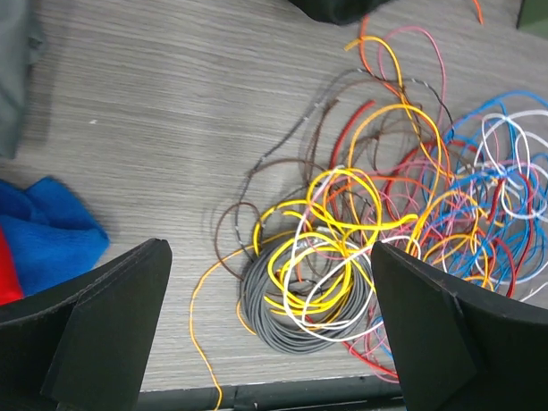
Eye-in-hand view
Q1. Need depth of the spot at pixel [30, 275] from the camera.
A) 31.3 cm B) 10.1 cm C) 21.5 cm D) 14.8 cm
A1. C

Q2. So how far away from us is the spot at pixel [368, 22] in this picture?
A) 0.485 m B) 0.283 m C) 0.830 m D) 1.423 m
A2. B

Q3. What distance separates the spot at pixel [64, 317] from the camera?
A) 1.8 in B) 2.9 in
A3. B

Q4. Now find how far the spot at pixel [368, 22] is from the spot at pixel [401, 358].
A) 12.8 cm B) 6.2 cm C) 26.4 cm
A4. C

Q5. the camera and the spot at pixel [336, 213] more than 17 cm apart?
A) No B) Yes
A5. B

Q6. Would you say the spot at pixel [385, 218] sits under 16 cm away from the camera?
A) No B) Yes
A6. A

